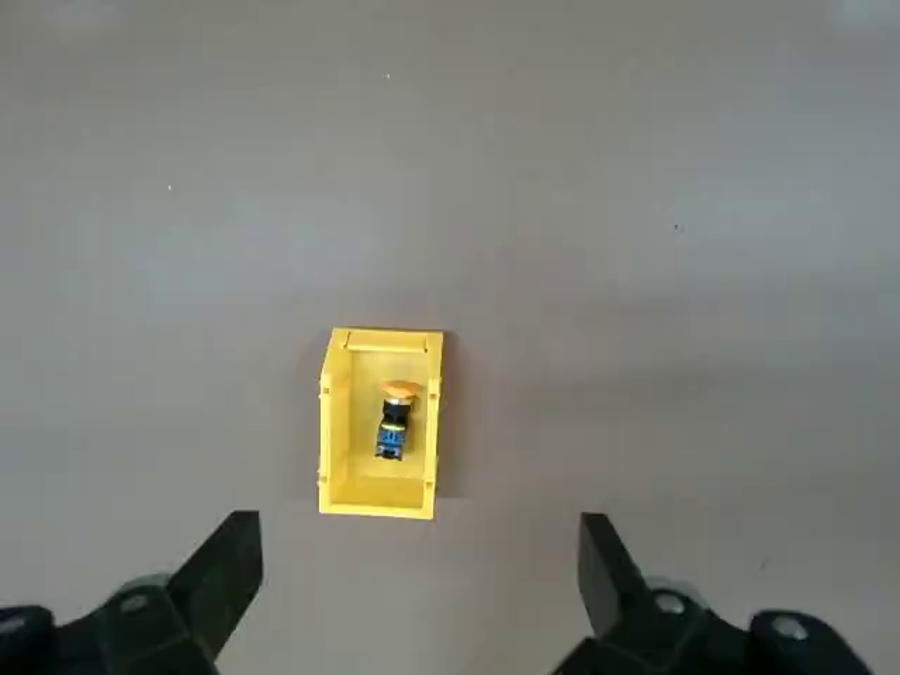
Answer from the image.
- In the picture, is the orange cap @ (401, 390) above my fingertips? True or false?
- true
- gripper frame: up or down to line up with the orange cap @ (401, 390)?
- down
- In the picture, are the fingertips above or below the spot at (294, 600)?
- above
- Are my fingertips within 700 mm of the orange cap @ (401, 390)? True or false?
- true
